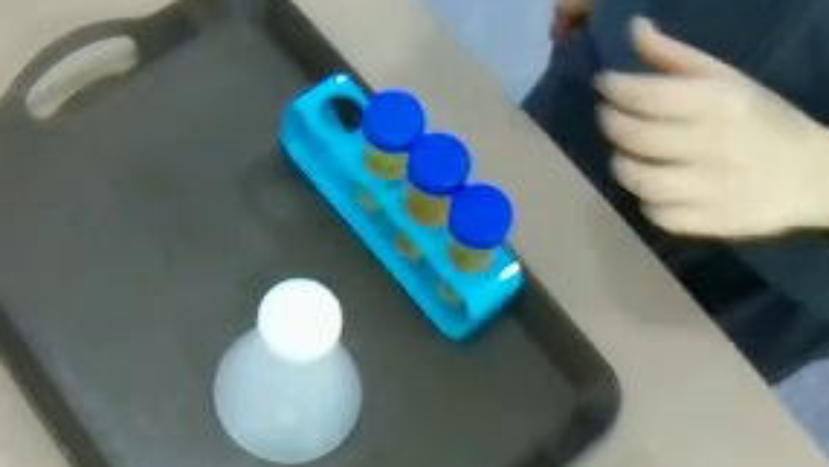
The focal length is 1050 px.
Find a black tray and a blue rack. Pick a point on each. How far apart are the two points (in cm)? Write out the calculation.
Black tray: pixel (114, 233), depth ≈ 64.4 cm
Blue rack: pixel (320, 131), depth ≈ 62.1 cm
Difference in the image plane ≈ 14.1 cm
Depth difference = 64.4 − 62.1 = 2.3 cm
Total distance = √(difference in the image plane² + depth difference²) = √(14.1² + 2.3²) = 14.3 cm
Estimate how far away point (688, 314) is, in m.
0.656
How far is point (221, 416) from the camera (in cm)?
59.2
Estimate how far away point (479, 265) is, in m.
0.596
